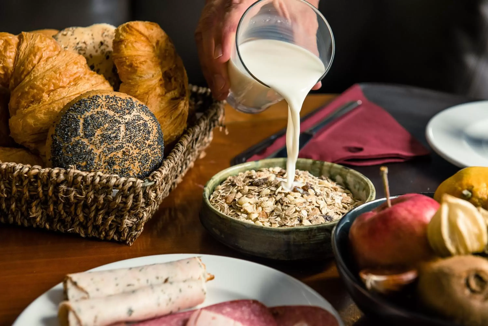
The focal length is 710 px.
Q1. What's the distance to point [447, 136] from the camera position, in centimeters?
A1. The camera sees point [447, 136] at a depth of 80 cm.

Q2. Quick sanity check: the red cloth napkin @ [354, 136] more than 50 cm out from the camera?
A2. Yes.

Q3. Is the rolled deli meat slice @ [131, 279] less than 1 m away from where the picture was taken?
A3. Yes.

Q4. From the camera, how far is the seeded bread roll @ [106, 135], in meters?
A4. From the viewpoint of this photo, the seeded bread roll @ [106, 135] is 0.62 m away.

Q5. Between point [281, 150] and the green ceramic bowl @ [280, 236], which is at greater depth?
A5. Of point [281, 150] and the green ceramic bowl @ [280, 236], the more remote from the camera is point [281, 150].

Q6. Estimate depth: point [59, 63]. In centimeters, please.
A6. The distance from the camera to point [59, 63] is 67 cm.

